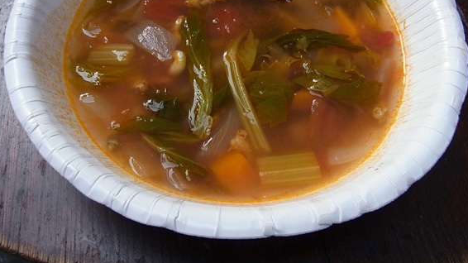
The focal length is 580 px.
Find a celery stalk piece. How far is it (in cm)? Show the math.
Position in the image: (244, 99)
Edge pixels: (229, 46), (260, 151)
Span in pixels = √((260 - 229)² + (151 - 46)²) = 109 px
Actual span ≈ 3.9 cm
Distance from the camera = focal length · actual span / span in pixels = 580 · 3.9 / 109 = 20.8 cm
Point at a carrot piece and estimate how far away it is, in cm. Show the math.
Position in the image: (235, 172)
Edge pixels: (216, 160), (255, 185)
Span in pixels = √((255 - 216)² + (185 - 160)²) = 46 px
Actual span ≈ 1.6 cm
Distance from the camera = focal length · actual span / span in pixels = 580 · 1.6 / 46 = 20.2 cm
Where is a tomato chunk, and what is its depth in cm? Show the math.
Position in the image: (224, 21)
Edge pixels: (207, 17), (244, 24)
Span in pixels = √((244 - 207)² + (24 - 17)²) = 38 px
Actual span ≈ 1.5 cm
Distance from the camera = focal length · actual span / span in pixels = 580 · 1.5 / 38 = 22.9 cm
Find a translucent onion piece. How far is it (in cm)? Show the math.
Position in the image: (153, 39)
Edge pixels: (131, 27), (174, 50)
Span in pixels = √((174 - 131)² + (50 - 27)²) = 49 px
Actual span ≈ 1.9 cm
Distance from the camera = focal length · actual span / span in pixels = 580 · 1.9 / 49 = 22.5 cm
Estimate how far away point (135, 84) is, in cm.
21.5
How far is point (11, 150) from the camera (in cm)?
19.8
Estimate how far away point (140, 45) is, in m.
0.224
